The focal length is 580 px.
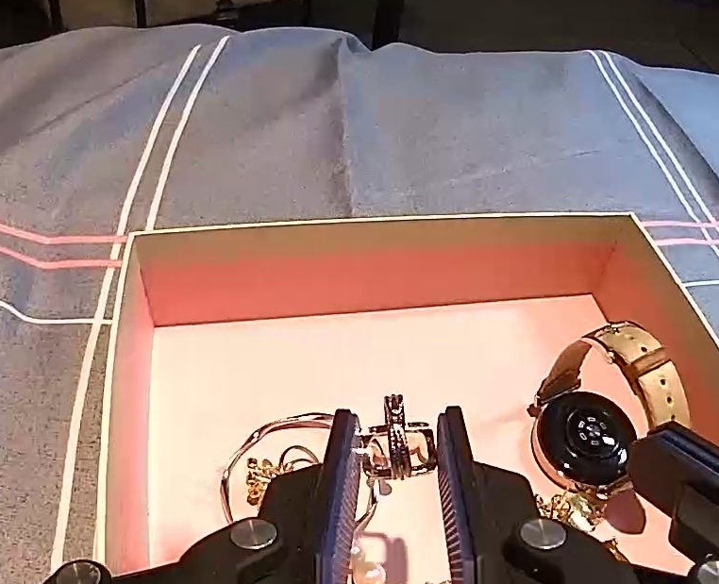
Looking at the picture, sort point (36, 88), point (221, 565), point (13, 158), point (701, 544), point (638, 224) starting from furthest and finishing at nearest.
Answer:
1. point (36, 88)
2. point (13, 158)
3. point (638, 224)
4. point (701, 544)
5. point (221, 565)

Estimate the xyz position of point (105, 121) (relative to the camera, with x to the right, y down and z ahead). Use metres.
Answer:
(-0.138, -0.090, 0.282)

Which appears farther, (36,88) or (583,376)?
(36,88)

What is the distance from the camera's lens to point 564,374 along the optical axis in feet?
0.645

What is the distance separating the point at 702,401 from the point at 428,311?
0.114 metres

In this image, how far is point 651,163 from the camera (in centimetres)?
32.4

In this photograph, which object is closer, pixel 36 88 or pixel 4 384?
pixel 4 384

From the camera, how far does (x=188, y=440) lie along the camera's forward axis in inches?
7.43

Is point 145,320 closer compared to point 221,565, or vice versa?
point 221,565

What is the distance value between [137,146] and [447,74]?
207mm

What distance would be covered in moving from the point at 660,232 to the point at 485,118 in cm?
12.3

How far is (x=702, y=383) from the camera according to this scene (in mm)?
180

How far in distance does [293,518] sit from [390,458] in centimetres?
4.3

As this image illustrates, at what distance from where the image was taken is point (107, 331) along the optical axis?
213 mm

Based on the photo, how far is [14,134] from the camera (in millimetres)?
269

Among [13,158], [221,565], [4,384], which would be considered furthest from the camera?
[13,158]

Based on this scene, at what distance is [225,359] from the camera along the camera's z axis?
21.2cm

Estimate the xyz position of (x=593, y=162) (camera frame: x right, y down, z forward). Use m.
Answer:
(0.137, -0.076, 0.315)

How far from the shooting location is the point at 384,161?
0.294m

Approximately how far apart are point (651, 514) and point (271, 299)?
162 millimetres

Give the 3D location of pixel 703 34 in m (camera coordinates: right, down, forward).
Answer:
(1.387, -1.051, 1.891)

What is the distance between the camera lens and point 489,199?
28.6cm

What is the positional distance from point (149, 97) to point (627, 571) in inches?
12.55
